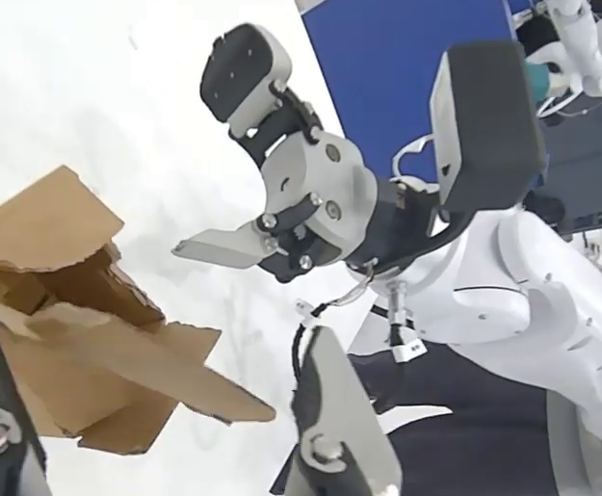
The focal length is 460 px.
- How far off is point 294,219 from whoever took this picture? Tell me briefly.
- Roughly 253 millimetres.
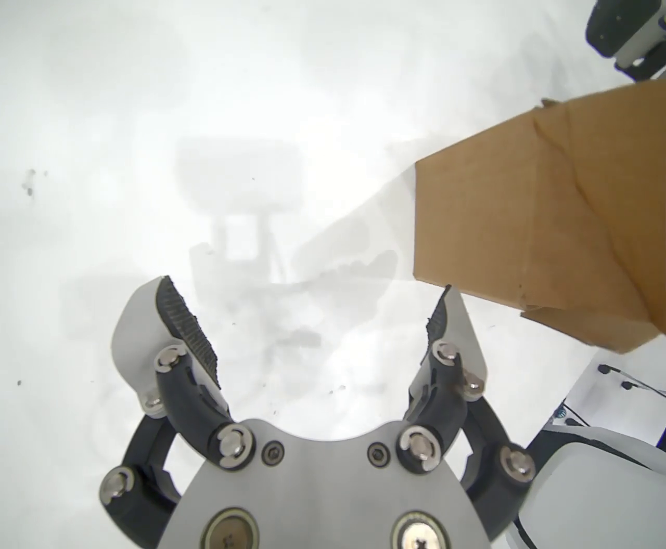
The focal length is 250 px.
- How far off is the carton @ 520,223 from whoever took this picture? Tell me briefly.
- Roughly 102 millimetres.
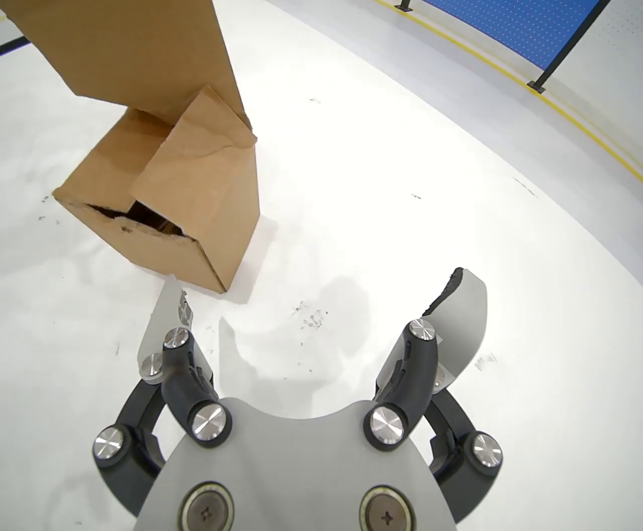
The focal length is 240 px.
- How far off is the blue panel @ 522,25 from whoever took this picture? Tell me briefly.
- Roughly 1494 millimetres.
